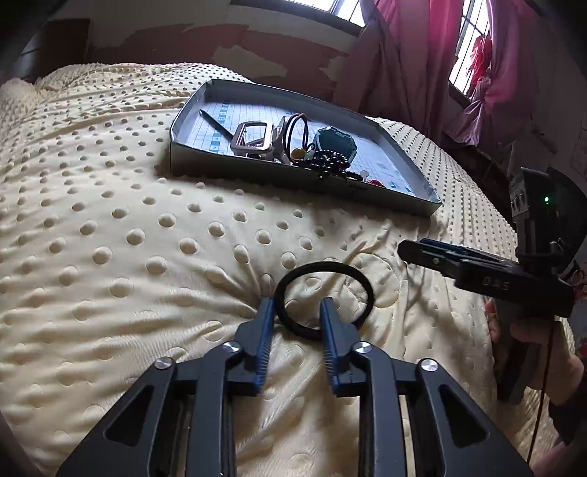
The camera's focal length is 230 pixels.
> Would you say pixel 155,256 lies more than 200 millimetres from where the camera is? Return a boolean.
false
> Compute the norm of the vector from pixel 121,138 to pixel 214,72. No need to be exact.
377 millimetres
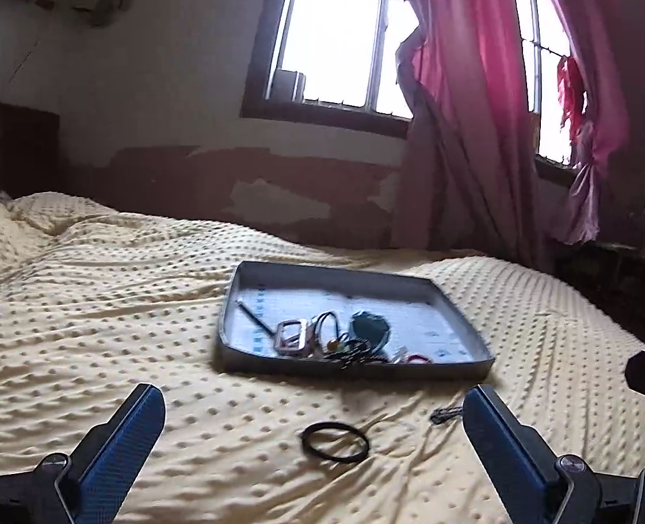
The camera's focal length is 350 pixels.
> Would you say pixel 243,445 lies more than 410 millimetres from where the camera is? Return a boolean.
false
> Compute the norm of the vector from pixel 329,358 to pixel 413,520. No need to be exact.
202 millimetres
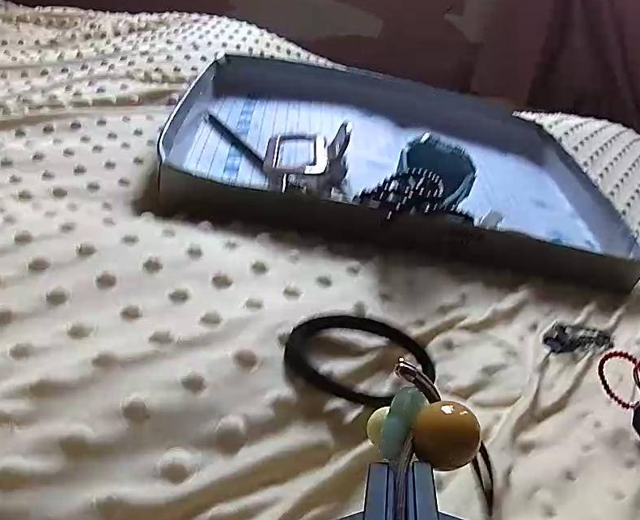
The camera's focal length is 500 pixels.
> Would you say pixel 264,91 lies more than 1000 millimetres from where the camera is? Return a boolean.
false
> Compute the norm of the vector from pixel 52,472 to pixel 311,17. No need to be exact.
1197 millimetres
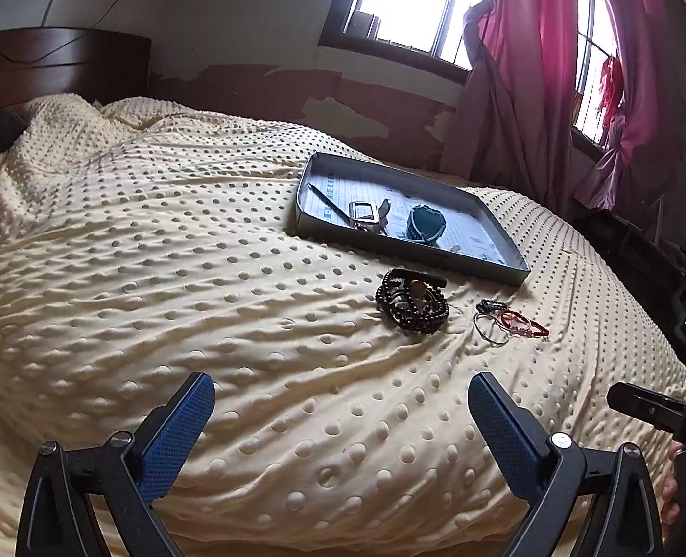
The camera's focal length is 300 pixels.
> Would you say pixel 303,464 lies more than 200 millimetres from where the camera is? Return a boolean.
false
> Compute the norm of the vector from pixel 201,276 to pixel 278,293. No need to be exact.
61 millimetres
